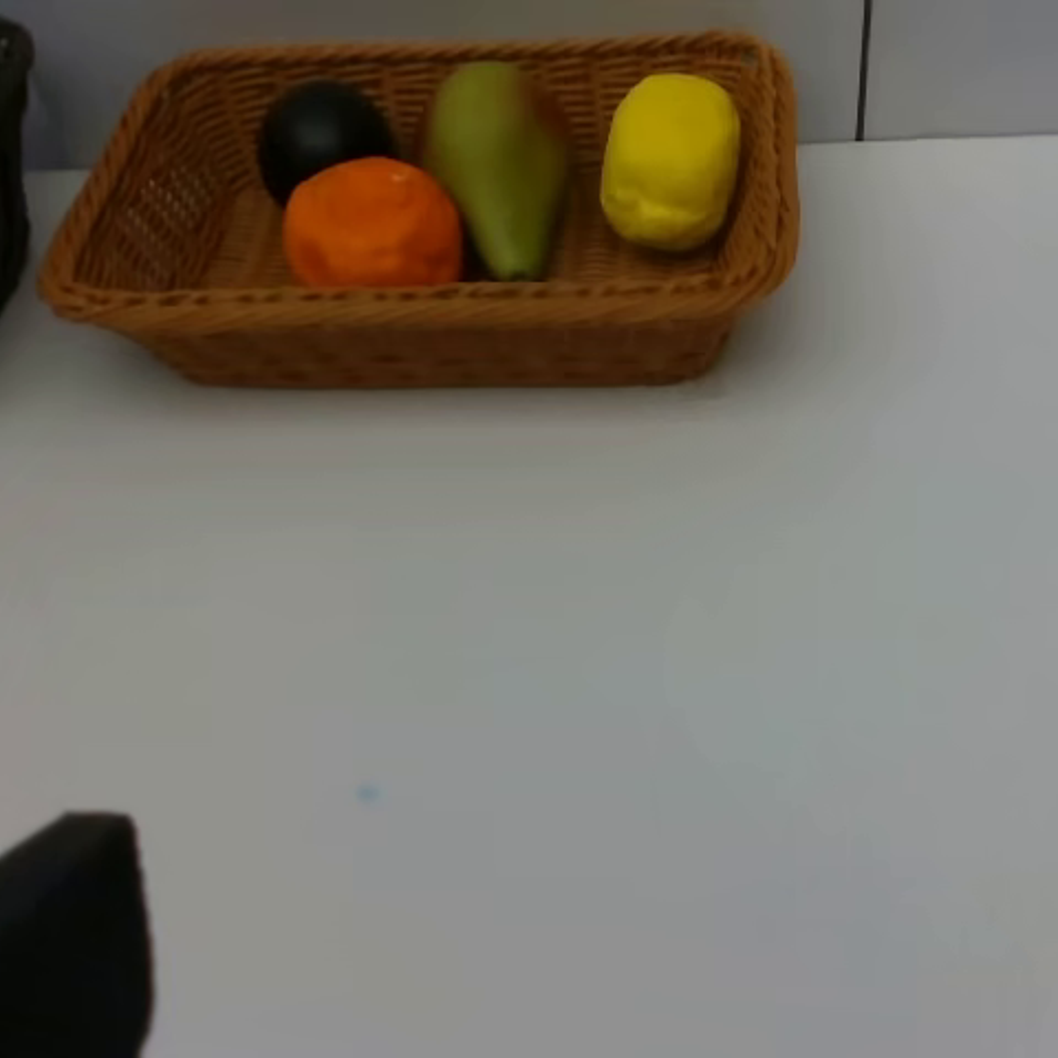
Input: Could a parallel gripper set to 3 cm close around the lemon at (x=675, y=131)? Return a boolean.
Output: false
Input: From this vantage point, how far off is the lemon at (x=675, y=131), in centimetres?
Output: 55.8 cm
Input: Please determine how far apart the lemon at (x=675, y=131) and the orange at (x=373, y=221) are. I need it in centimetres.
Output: 13.1 cm
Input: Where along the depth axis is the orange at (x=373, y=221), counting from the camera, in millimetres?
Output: 537 mm
